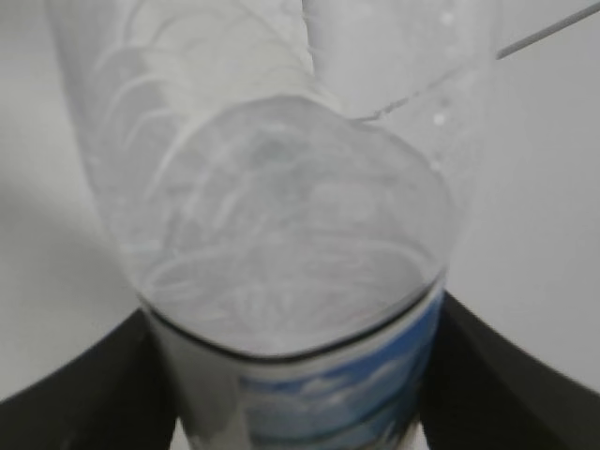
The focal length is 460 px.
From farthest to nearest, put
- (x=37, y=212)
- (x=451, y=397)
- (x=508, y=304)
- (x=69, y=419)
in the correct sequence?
(x=508, y=304)
(x=37, y=212)
(x=451, y=397)
(x=69, y=419)

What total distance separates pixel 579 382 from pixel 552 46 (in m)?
0.216

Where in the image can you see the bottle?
(291,253)

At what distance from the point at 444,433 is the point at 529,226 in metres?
0.236

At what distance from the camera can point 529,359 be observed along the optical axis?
0.264 feet

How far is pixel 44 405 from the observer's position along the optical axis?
0.219 ft

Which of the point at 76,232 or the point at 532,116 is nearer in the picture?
the point at 76,232

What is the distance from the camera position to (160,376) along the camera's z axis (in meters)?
0.094

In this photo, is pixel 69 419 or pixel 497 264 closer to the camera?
pixel 69 419

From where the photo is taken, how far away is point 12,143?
0.642 ft

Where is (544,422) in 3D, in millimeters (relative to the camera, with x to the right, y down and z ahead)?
(32, 28, 61)

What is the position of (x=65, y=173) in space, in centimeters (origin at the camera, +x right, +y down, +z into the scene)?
(-10.9, -1.6, 21.2)

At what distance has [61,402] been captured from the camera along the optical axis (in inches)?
2.67

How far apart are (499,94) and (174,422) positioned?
30.4 cm

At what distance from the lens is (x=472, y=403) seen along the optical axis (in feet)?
0.260

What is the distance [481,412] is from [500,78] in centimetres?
30.2

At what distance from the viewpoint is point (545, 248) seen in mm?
288

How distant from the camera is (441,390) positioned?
9.4cm
